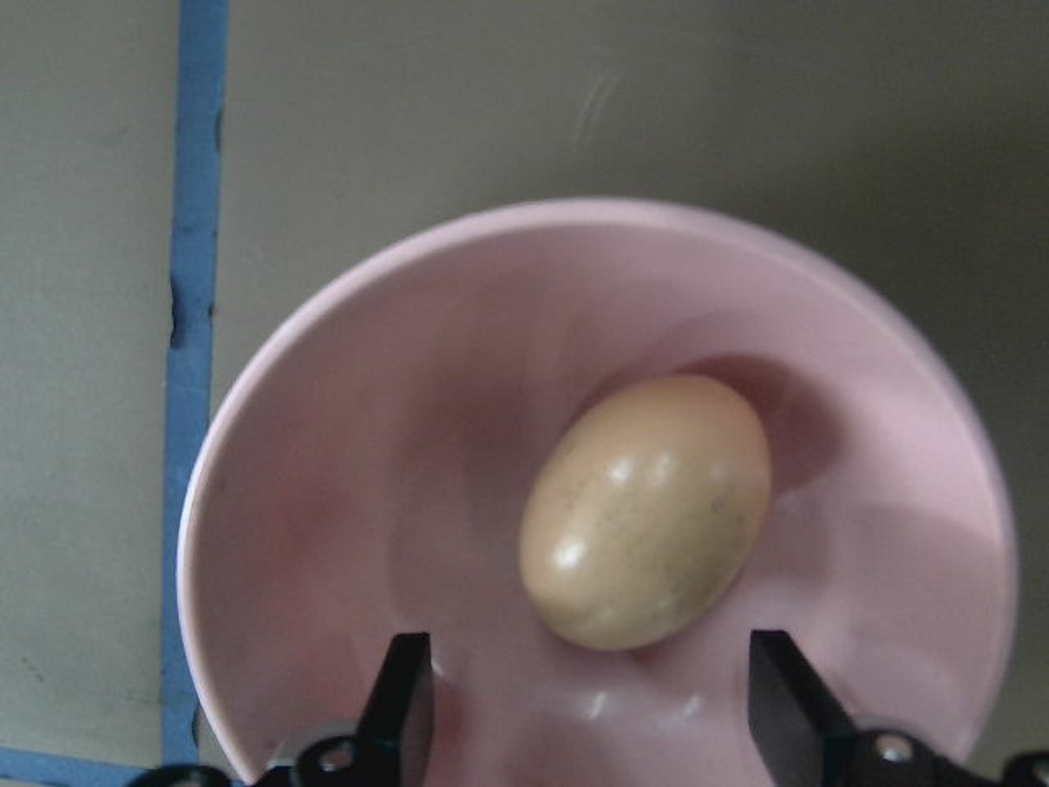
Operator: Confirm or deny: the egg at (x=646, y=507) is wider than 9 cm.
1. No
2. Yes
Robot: 1
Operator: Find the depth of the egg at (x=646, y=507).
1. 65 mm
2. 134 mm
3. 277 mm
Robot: 2
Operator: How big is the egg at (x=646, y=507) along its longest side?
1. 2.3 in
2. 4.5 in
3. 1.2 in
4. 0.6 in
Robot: 1
